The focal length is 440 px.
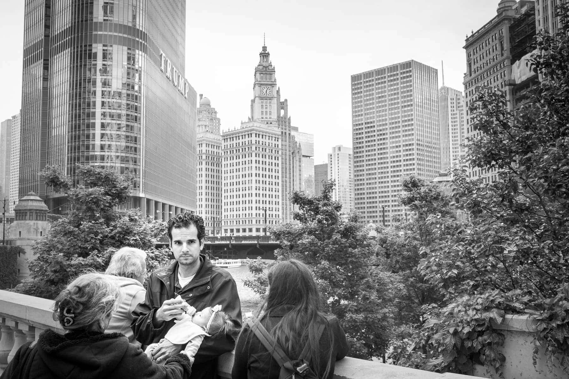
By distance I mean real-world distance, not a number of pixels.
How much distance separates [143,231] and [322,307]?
15533mm

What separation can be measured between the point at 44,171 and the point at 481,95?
16605 mm

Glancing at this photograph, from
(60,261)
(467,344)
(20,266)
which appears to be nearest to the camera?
(467,344)

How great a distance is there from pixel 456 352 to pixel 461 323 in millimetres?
338

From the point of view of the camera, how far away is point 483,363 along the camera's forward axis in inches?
185

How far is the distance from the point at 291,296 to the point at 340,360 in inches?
27.4

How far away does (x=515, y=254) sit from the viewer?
19.6ft

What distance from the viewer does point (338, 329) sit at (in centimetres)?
318

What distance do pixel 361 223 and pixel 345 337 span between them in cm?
2090

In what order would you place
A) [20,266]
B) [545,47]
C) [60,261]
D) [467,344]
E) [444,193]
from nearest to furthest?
[467,344] → [545,47] → [60,261] → [444,193] → [20,266]

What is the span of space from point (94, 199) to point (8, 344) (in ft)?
37.6

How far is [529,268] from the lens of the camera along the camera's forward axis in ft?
20.0

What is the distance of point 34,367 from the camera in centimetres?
263

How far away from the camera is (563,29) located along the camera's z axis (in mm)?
6180

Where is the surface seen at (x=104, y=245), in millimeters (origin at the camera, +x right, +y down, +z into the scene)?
(-6921, 2137, 16984)

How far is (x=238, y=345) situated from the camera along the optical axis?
3162 millimetres

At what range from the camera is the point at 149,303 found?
3949 millimetres

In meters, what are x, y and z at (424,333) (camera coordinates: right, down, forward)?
(1.90, 1.96, 5.98)

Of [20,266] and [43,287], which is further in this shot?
[20,266]

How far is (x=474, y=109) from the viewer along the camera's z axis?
21.4 ft

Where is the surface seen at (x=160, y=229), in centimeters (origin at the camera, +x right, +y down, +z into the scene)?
(-524, 168, 1862)

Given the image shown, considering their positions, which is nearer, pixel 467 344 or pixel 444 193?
pixel 467 344

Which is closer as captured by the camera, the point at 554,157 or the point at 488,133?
the point at 554,157
